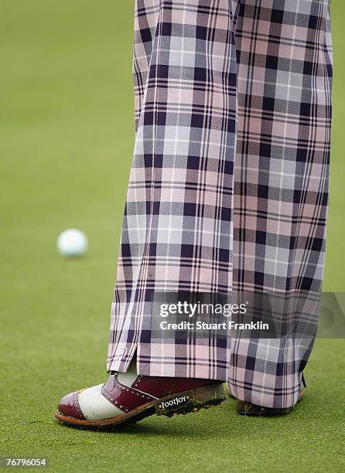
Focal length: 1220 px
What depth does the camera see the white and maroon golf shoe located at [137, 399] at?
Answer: 2.06 metres
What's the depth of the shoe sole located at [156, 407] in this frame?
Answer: 2.04 metres
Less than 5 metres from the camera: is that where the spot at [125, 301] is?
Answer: Yep
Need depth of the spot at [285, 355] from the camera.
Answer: 2.26 metres
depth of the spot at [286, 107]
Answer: 2.26 metres
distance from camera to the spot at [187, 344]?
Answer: 2.04 metres
